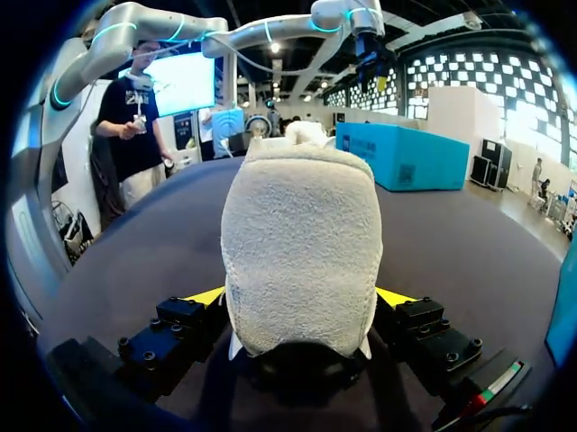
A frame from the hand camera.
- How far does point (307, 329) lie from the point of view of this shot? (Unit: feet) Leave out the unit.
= 0.2
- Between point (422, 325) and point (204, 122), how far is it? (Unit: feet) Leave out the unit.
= 11.2
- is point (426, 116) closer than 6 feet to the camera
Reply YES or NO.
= NO
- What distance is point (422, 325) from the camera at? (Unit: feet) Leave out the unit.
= 0.2
